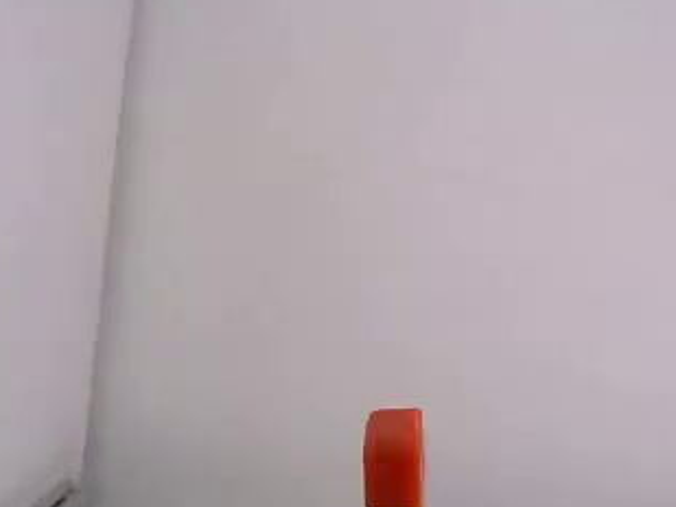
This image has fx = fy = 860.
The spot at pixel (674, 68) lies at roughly 86.3 centimetres from the camera.
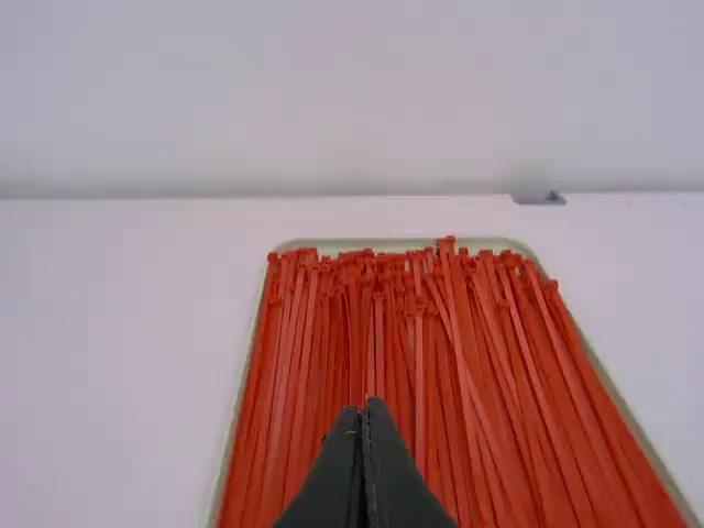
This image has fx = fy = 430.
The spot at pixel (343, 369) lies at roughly 31.0 centimetres from the camera.
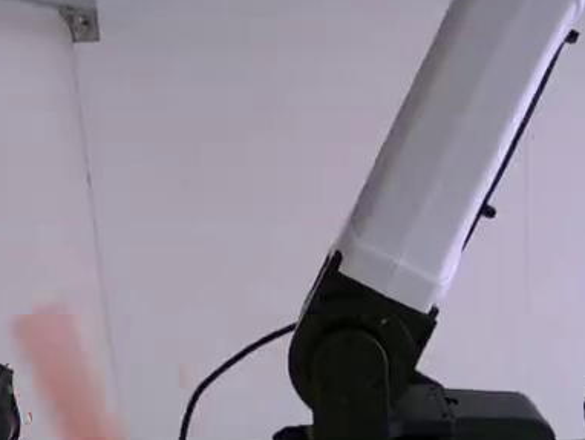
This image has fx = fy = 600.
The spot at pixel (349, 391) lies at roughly 27.8 centimetres from the camera.
